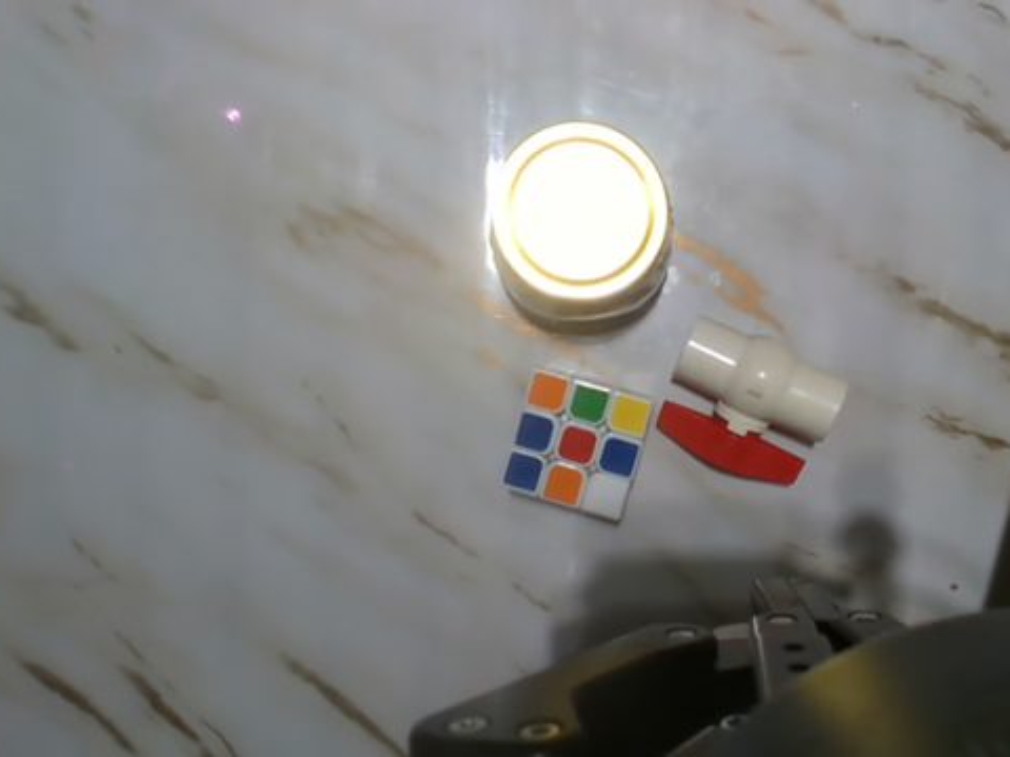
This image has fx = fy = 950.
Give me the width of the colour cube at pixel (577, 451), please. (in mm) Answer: 54 millimeters
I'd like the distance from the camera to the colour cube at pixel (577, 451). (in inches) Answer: 16.2 inches
